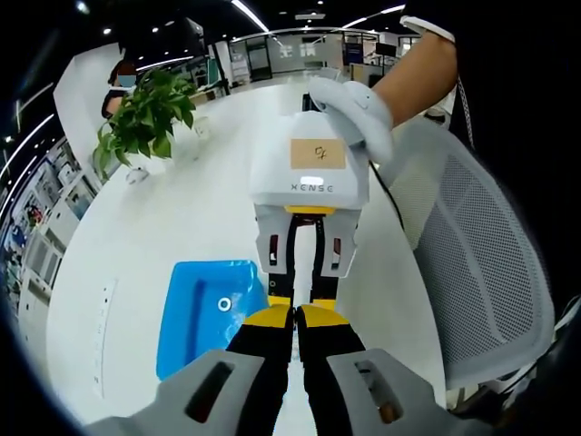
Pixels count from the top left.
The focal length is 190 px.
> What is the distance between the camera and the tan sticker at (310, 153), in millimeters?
86 millimeters
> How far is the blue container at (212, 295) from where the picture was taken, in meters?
0.240 meters
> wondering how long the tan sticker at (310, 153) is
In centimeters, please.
2.5 centimeters
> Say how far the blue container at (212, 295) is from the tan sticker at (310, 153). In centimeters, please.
24.3 centimeters
